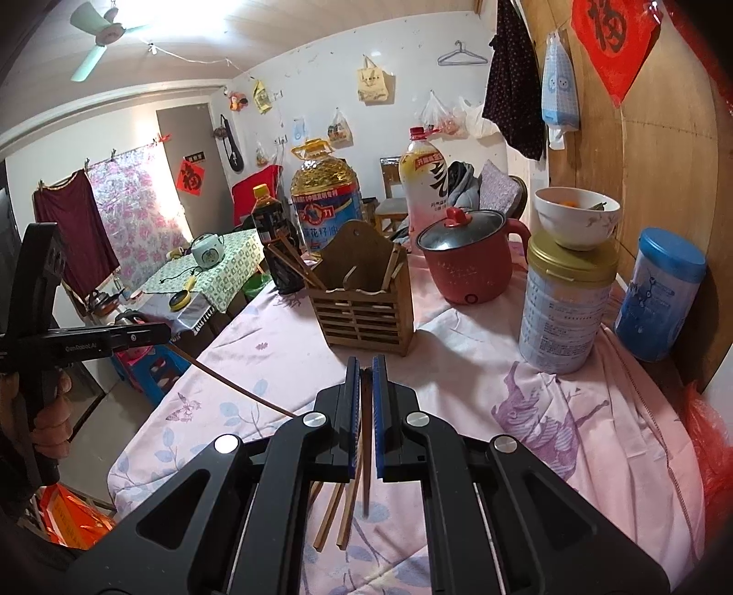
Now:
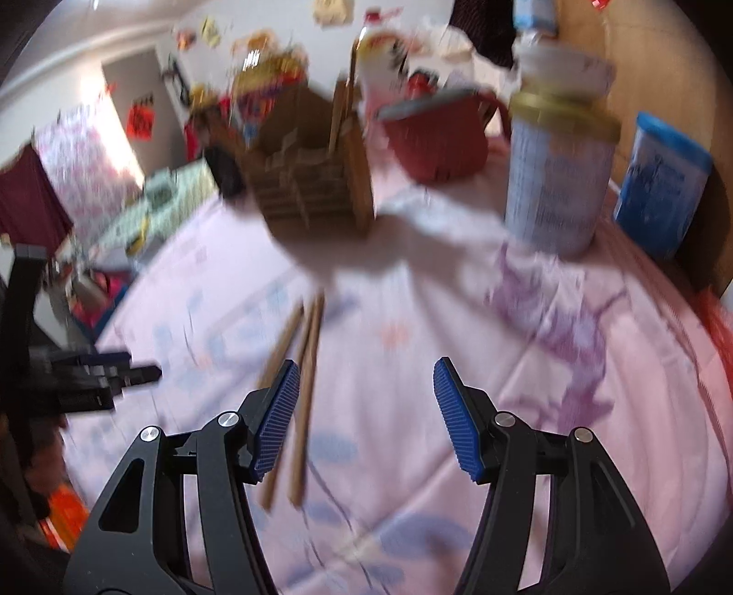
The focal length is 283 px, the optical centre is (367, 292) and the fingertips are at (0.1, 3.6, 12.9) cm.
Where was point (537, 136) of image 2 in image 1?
[545, 283]
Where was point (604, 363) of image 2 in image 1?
[576, 460]
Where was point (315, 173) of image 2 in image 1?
[369, 305]
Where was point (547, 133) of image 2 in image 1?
[552, 282]
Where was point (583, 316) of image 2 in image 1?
[566, 423]
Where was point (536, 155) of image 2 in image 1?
[543, 296]
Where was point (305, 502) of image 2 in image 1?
[348, 546]
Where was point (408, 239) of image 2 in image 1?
[439, 358]
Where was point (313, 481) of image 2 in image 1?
[355, 532]
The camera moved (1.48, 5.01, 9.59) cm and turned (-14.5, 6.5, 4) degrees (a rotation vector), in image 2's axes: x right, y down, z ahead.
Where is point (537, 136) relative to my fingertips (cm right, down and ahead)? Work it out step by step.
Same point in image 1: (545, 283)
Lens distortion: too large to triangulate
Estimated depth ≈ 20.0 cm
Right of the camera ≈ 16.0 cm
Down from the camera ≈ -14.8 cm
From the fingertips = (right, down, depth) - fingertips = (16.0, -14.8, 20.0) - (0.1, 3.6, 12.9) = (15.9, -18.4, 7.1) cm
Is that point where the fingertips would close? no
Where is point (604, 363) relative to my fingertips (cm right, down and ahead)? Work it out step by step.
Same point in image 1: (576, 460)
Lens distortion: too large to triangulate
Estimated depth ≈ 16.6 cm
Right of the camera ≈ 19.7 cm
Down from the camera ≈ 5.9 cm
From the fingertips = (right, down, depth) - fingertips = (19.7, 5.9, 16.6) - (0.1, 3.6, 12.9) = (19.6, 2.3, 3.7) cm
Is that point where the fingertips would close? no
